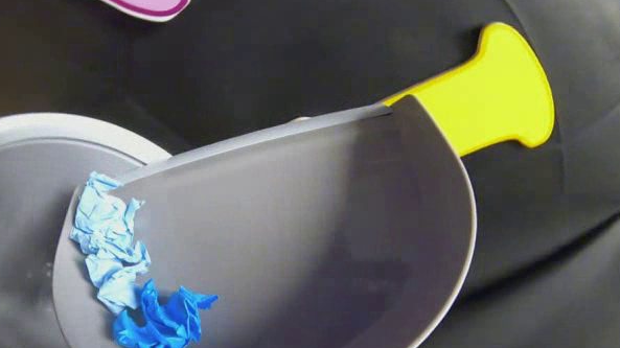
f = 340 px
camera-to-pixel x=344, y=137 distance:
20.2 cm
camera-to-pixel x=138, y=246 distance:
18.0 cm
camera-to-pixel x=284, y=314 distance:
15.9 cm
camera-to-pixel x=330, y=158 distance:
19.7 cm
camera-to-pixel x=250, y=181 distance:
19.4 cm
